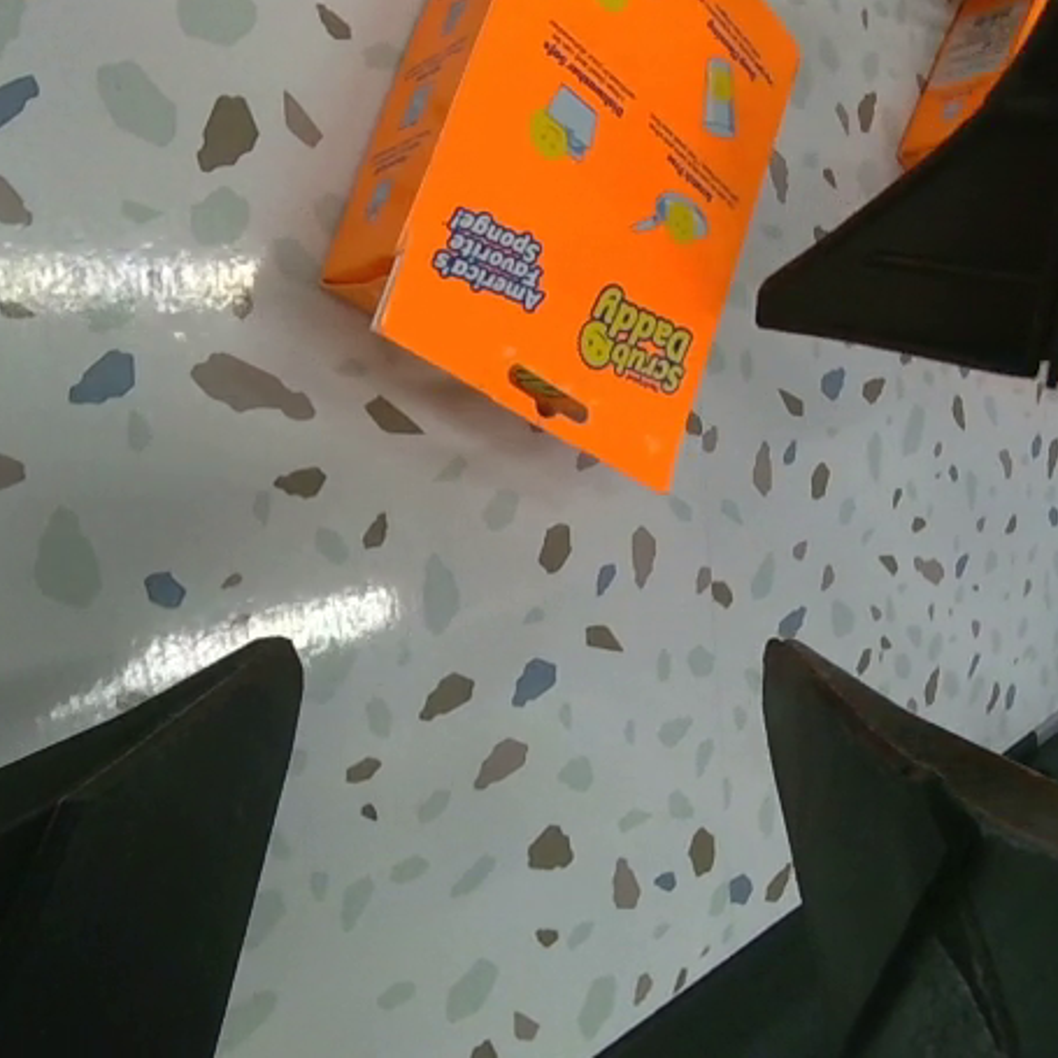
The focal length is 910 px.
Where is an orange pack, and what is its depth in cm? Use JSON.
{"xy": [549, 210], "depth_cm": 22.1}
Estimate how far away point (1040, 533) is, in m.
0.532
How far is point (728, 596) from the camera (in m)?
0.344
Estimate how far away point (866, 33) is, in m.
0.387
